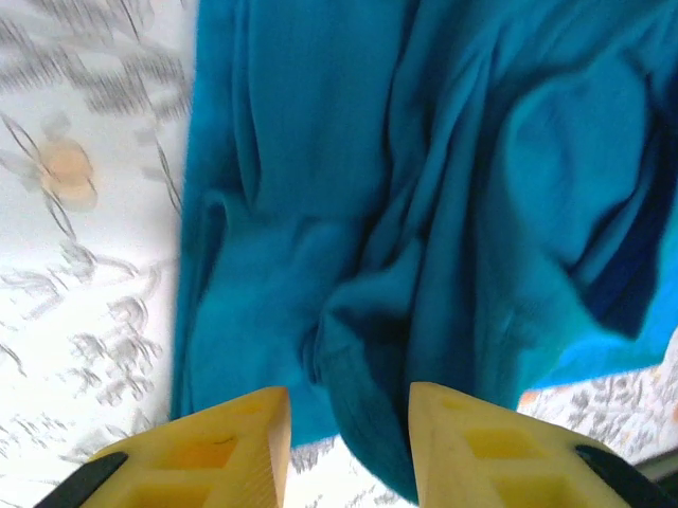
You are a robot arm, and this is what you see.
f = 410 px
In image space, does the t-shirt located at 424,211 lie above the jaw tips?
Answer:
yes
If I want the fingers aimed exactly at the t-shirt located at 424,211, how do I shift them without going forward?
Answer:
right: 2.3 centimeters, then up: 2.8 centimeters
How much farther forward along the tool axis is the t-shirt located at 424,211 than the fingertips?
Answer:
5.2 centimeters
